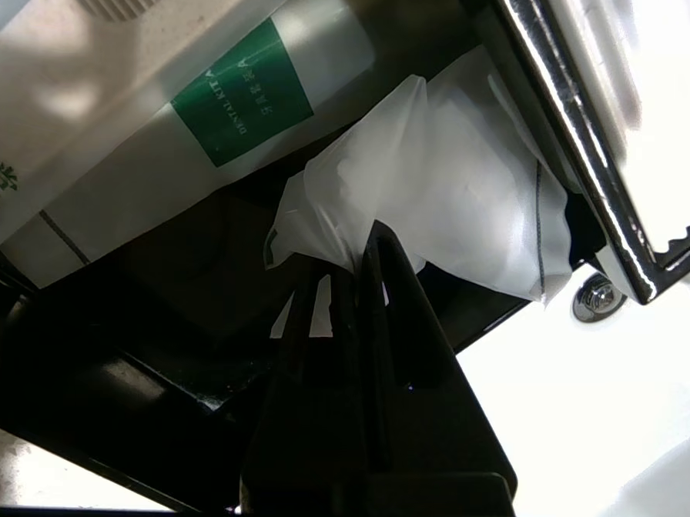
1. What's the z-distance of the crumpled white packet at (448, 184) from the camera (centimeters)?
13.0 cm
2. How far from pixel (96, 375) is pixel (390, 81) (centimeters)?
11.5 cm
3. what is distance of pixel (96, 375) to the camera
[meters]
0.140 m
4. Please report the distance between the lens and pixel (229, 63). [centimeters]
10.8 cm
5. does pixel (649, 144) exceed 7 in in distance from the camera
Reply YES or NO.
NO
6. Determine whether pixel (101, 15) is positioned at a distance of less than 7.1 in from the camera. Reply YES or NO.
YES
